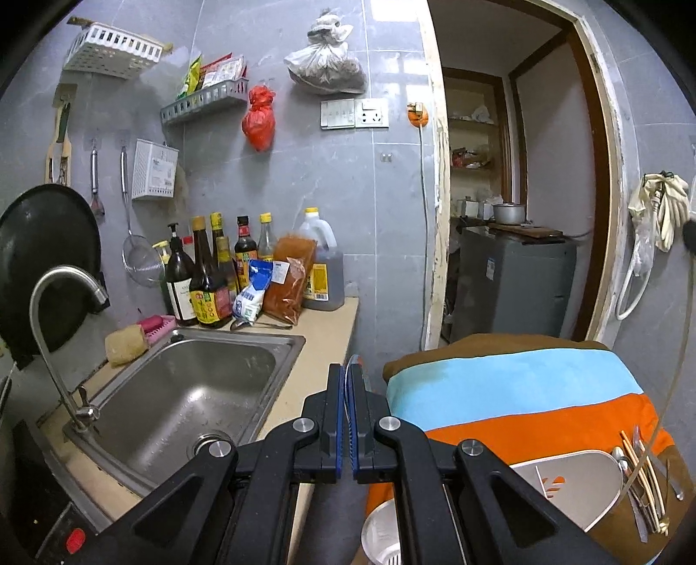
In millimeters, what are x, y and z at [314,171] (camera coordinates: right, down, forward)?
(-76, -341, 634)

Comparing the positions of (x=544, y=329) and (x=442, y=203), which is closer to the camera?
(x=442, y=203)

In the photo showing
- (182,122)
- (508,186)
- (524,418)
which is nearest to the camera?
(524,418)

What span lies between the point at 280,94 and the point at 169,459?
3.022 feet

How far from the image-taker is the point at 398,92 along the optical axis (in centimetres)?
52.1

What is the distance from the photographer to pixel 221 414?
52.7cm

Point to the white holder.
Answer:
(566,482)

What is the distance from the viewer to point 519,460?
0.750 ft

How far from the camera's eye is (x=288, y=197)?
0.669 metres

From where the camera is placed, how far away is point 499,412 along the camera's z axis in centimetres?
30.3

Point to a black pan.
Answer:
(38,260)

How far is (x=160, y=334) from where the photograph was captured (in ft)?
1.783

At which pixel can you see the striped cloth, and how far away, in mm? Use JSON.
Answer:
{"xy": [513, 391], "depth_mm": 334}

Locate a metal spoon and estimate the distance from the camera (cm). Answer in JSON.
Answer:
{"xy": [348, 381], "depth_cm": 11.1}

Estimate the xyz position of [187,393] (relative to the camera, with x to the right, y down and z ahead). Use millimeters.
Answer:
(-381, 221, 544)

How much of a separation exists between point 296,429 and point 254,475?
22 millimetres

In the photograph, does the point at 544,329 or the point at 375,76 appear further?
the point at 544,329

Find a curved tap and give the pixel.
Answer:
(35, 319)

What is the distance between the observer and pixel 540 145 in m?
1.111

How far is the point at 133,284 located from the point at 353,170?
63.5cm

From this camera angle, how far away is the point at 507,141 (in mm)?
1423

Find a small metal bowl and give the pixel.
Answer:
[380,539]

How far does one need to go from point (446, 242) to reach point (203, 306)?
25.13 inches
